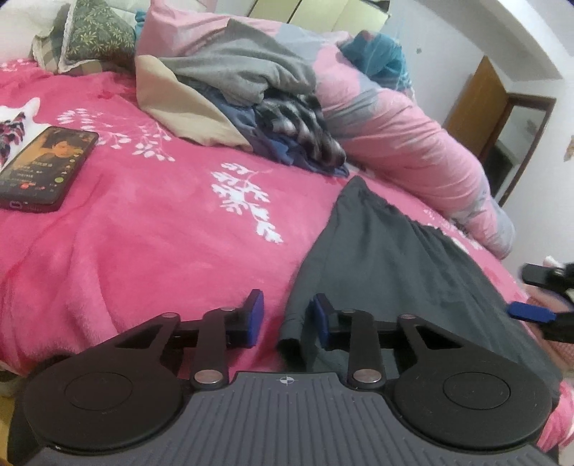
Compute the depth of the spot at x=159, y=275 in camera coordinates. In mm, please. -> It's roughly 132 millimetres from the lens.
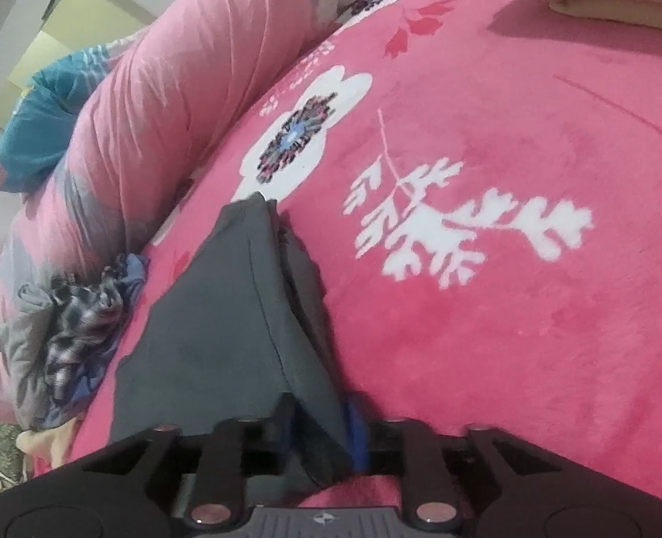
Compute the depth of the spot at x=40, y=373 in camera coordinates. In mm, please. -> It's roughly 541 millimetres from the lens.
